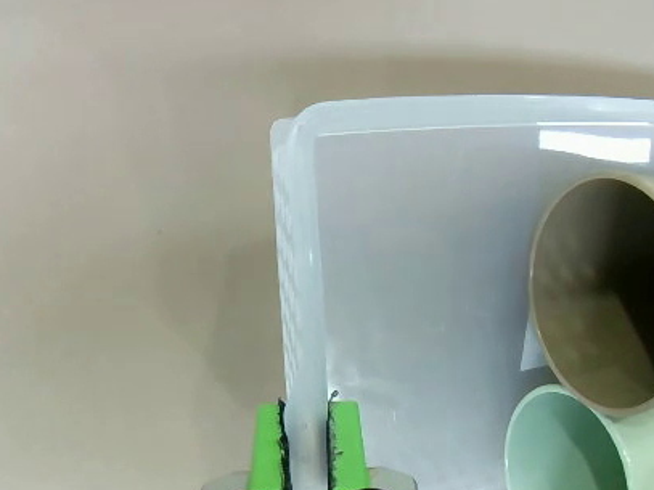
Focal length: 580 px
Q: Please compute the straight-line distance between the surface at (121, 436) and the surface at (224, 423).
A: My estimate is 2.3in.
Q: which one closer to camera, the surface at (166, 468) or the surface at (225, 105)?
A: That's the surface at (225, 105).
Q: How much distance separates the camera from the surface at (224, 423)?
A: The surface at (224, 423) sits about 11.2in away.
Q: How far away does the surface at (92, 484) sit from the point where this was shot?
A: The camera is 11.5in from the surface at (92, 484).
Q: Please tell me the depth of the surface at (190, 489) as seen from the camera.
A: Roughly 11.7in from the viewpoint.
